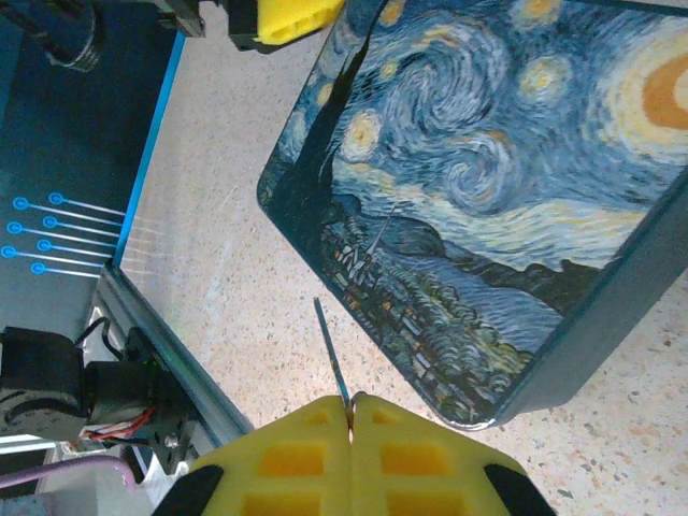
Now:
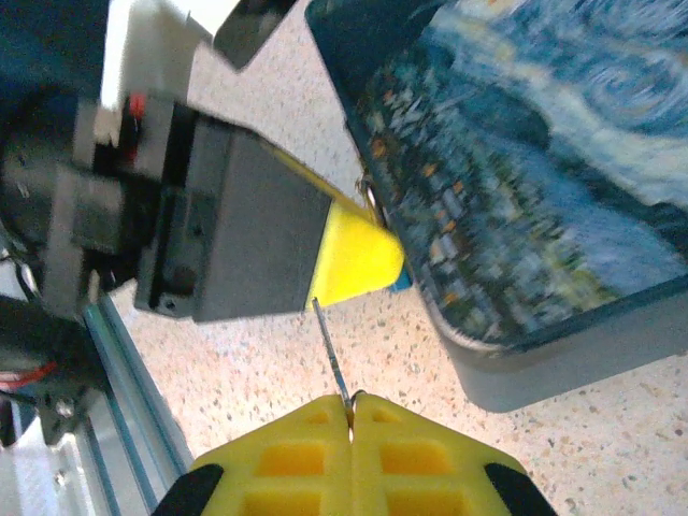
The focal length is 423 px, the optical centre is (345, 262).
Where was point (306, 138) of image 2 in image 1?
hidden
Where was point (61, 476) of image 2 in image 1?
hidden
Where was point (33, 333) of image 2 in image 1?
[130, 387]
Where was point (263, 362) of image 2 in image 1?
[314, 366]
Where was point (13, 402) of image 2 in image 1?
[133, 446]
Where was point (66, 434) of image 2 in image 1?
[179, 463]
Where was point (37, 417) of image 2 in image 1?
[153, 454]
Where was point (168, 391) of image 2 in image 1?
[246, 409]
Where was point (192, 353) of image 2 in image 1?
[256, 371]
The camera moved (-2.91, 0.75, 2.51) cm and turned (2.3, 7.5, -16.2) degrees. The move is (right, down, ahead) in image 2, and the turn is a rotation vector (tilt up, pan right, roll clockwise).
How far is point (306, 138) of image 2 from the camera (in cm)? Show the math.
Same point in image 1: hidden, so can't triangulate
Depth by eye ≈ 31.6 cm
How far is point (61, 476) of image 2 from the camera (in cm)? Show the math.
Same point in image 1: hidden, so can't triangulate
Depth by eye ≈ 31.9 cm
